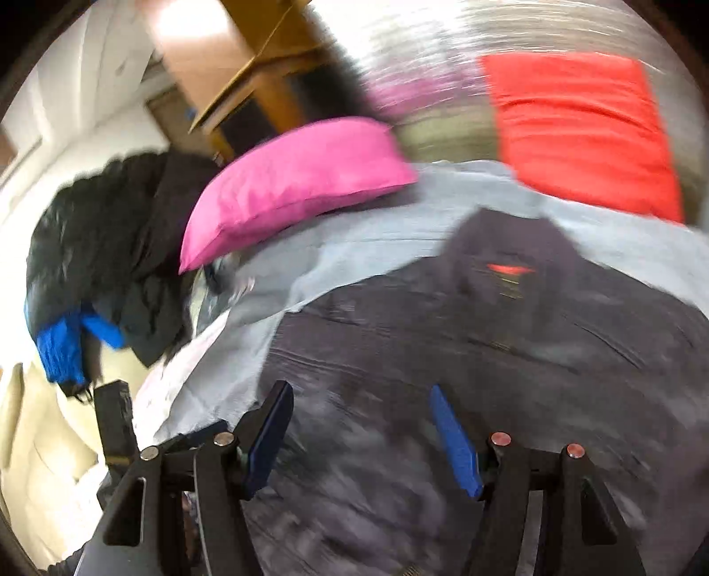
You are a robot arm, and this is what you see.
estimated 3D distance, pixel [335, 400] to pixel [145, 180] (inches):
25.7
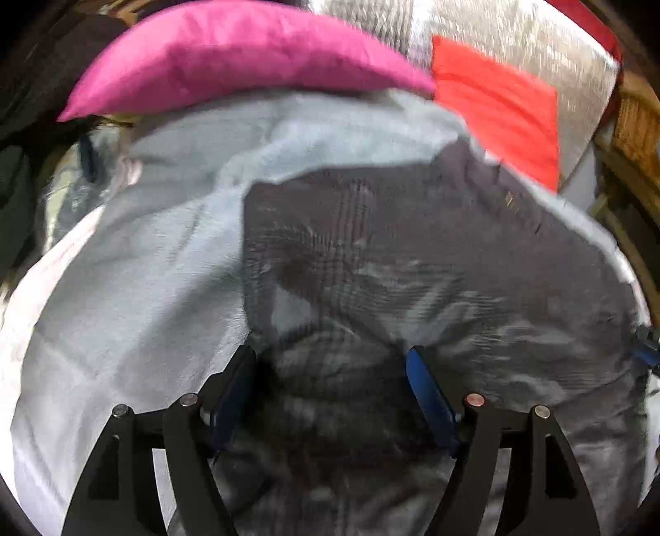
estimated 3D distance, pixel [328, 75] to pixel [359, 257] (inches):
8.4
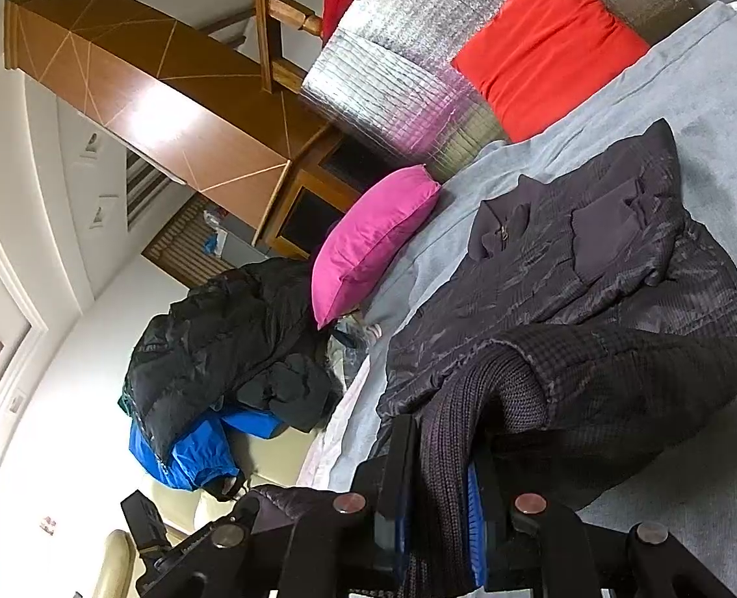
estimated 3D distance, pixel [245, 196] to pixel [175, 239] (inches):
157.8
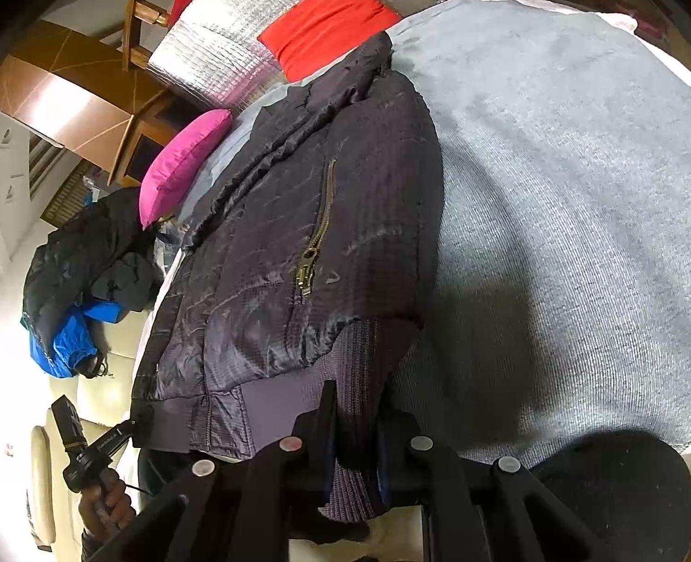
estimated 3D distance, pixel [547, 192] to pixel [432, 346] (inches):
4.2
